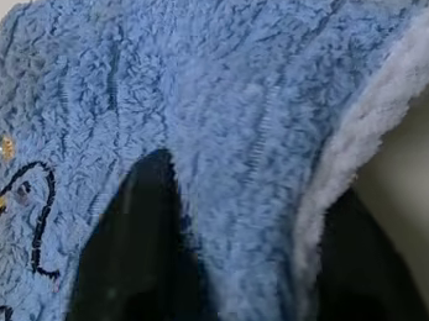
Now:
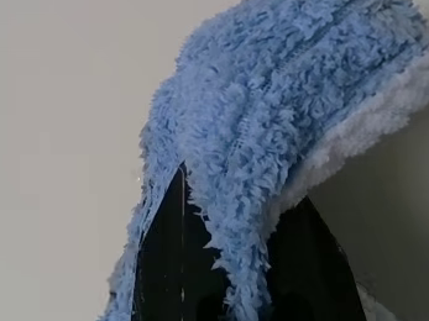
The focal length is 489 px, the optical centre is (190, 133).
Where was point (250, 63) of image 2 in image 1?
moved
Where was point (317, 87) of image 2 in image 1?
moved
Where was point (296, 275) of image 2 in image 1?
on the gripper
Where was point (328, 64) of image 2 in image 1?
moved
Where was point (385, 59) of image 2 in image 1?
moved
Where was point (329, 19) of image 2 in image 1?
moved
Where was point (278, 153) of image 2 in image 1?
moved
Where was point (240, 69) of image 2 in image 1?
moved
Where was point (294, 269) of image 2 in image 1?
on the gripper
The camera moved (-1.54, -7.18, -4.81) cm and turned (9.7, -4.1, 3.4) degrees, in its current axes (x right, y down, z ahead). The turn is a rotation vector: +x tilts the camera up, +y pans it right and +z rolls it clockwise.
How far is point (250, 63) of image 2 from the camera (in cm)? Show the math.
Match in image 1: it moved, so can't triangulate
Estimated depth: about 9.4 cm
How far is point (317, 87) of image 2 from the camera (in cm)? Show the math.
Match in image 1: it moved, so can't triangulate
Estimated depth: about 8.9 cm
